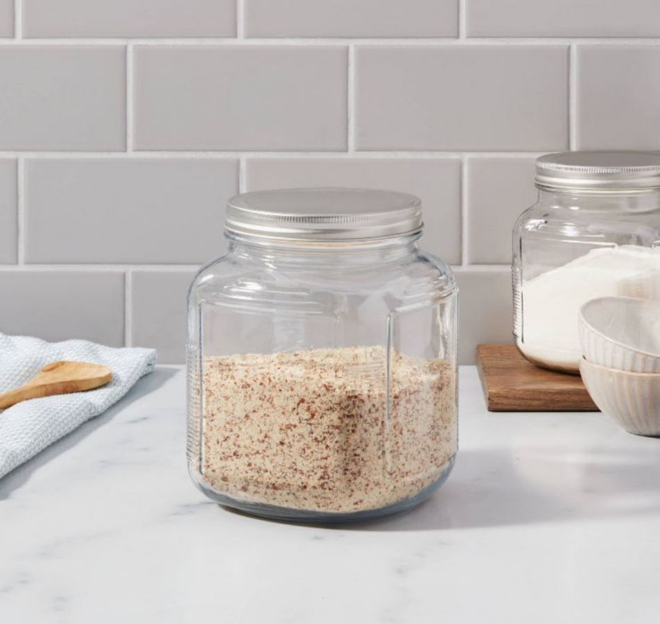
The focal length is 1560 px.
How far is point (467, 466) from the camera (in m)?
1.024
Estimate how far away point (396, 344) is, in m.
0.906
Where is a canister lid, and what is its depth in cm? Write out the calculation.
Position in the image: (323, 214)
Opposite edges: (227, 214), (420, 214)
Size in the image = 420 − 227 = 193 px
True size ≈ 11.1 cm
Distance from the camera = focal length × true size ÷ size in the image = 1560 × 11.1 ÷ 193 = 89.7 cm
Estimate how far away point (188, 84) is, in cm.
128.6
